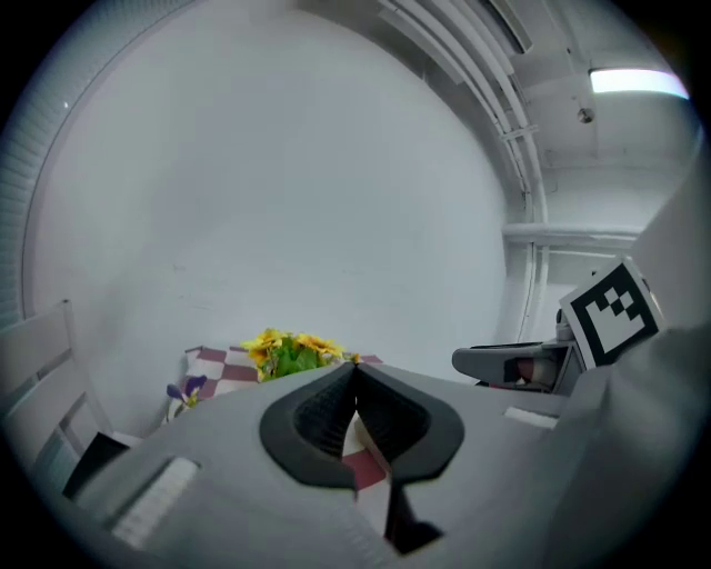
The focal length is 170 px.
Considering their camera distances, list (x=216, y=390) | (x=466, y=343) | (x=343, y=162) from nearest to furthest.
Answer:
(x=216, y=390), (x=343, y=162), (x=466, y=343)

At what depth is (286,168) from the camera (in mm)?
441

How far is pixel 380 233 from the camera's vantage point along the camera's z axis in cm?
64.9

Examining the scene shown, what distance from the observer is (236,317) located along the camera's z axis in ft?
1.371

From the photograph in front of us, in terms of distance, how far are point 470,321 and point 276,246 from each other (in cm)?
153.1

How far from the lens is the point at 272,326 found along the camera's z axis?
0.472 m

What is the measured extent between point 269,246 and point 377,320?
0.490 m

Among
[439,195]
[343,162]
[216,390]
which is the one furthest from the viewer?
[439,195]

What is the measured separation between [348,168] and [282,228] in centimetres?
33.4

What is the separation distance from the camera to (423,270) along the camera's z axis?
81.8 cm

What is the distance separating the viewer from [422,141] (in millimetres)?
738

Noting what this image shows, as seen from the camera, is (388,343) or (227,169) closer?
(227,169)

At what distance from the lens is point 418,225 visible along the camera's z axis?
765mm

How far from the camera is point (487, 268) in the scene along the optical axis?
1.359m

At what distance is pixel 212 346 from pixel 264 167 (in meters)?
0.552

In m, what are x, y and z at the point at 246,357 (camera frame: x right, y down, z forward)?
(-0.295, 0.197, 0.383)

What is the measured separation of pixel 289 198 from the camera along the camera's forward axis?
0.461 m

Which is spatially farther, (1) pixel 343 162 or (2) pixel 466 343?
(2) pixel 466 343

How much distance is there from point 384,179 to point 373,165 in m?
0.076

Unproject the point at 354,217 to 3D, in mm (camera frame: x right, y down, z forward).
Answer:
(-3, -244, 583)

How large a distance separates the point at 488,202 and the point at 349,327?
5.766 feet

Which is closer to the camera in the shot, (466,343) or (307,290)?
(307,290)

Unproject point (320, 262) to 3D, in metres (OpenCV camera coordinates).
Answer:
(-0.115, -0.070, 0.536)
